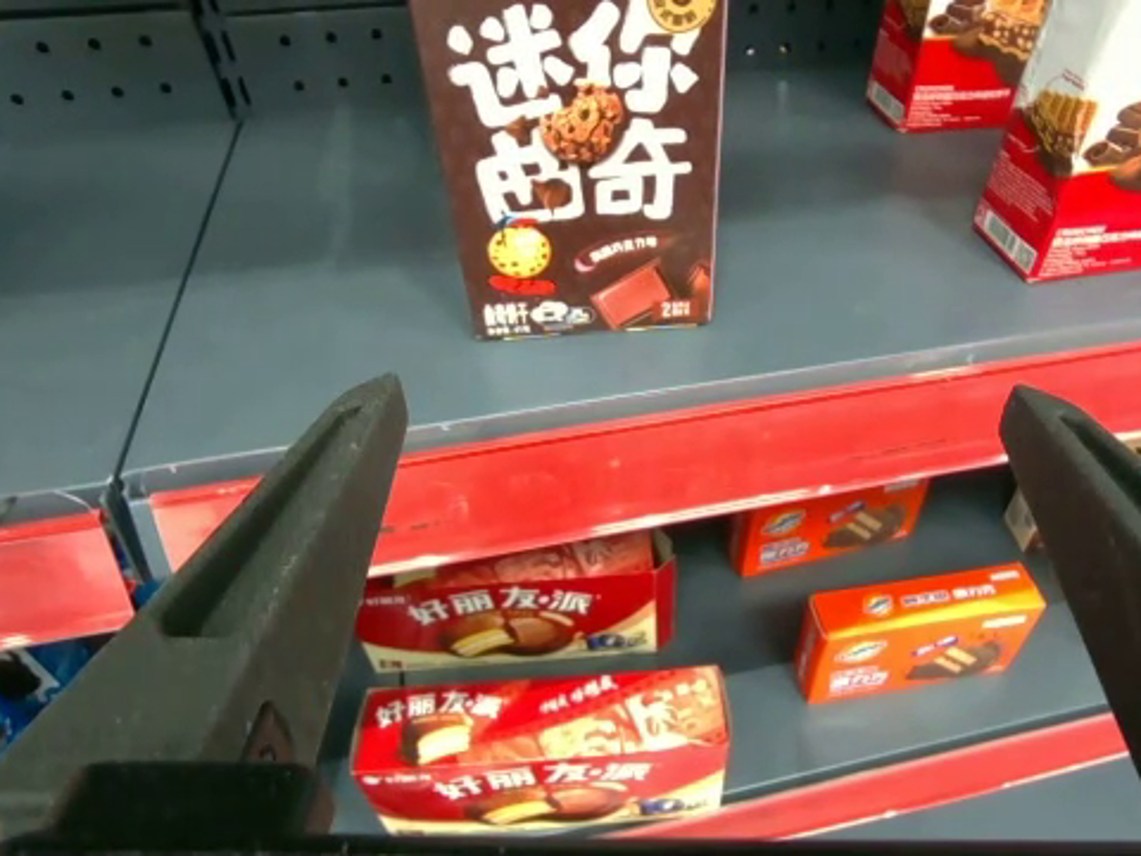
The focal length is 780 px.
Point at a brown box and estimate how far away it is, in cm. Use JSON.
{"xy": [571, 84], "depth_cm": 23.2}
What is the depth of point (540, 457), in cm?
26.1
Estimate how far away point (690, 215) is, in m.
0.265
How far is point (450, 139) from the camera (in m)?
0.240
